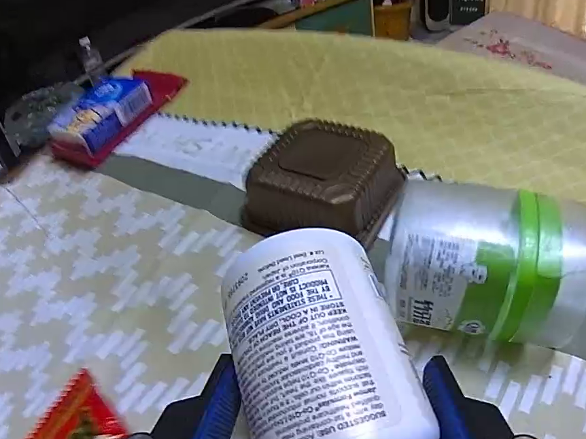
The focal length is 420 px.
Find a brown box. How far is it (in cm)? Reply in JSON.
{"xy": [325, 174], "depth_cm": 18.2}
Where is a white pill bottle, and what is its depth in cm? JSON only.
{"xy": [340, 417], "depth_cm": 8.5}
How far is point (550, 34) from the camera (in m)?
1.699
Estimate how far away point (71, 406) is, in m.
0.122
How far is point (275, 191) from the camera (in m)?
0.186
